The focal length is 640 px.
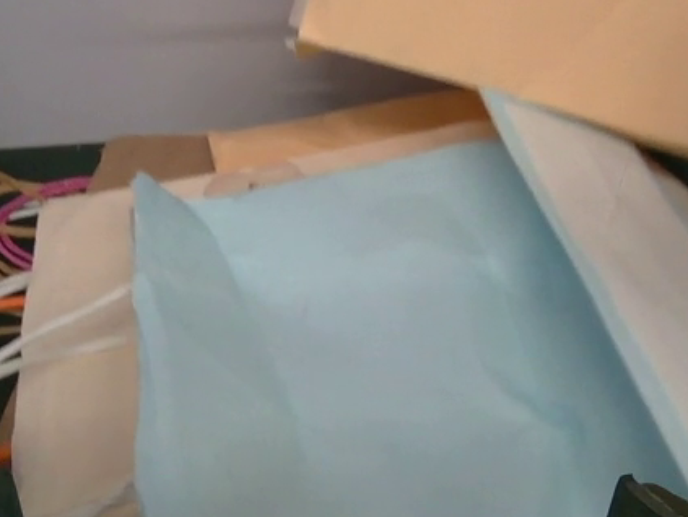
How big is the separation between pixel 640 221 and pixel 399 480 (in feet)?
0.521

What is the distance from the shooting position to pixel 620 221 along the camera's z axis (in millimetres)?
273

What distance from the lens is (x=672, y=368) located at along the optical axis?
0.216 meters

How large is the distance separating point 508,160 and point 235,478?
190 mm

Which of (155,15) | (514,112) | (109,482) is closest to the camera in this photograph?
(109,482)

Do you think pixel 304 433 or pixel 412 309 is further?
pixel 412 309

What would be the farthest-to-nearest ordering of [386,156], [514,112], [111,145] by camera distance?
[111,145] > [386,156] > [514,112]

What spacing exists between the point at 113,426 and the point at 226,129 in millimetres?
315

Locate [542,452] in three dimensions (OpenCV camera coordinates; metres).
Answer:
(0.070, 0.069, 0.225)

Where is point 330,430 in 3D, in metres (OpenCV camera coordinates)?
(-0.005, 0.060, 0.218)

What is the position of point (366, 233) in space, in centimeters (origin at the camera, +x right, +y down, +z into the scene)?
(1.0, -1.1, 28.3)

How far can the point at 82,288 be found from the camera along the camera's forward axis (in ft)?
0.941

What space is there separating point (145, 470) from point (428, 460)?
0.095 meters

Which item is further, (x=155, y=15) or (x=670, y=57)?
(x=155, y=15)

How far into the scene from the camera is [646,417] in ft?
0.695

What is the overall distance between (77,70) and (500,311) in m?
0.378

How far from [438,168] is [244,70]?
9.17 inches

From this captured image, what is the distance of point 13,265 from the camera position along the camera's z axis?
36.2cm

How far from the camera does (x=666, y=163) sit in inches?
16.55

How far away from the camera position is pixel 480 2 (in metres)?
0.284

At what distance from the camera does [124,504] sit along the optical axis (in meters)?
0.222

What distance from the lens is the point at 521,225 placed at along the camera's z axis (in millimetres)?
276

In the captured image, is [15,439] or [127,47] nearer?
[15,439]
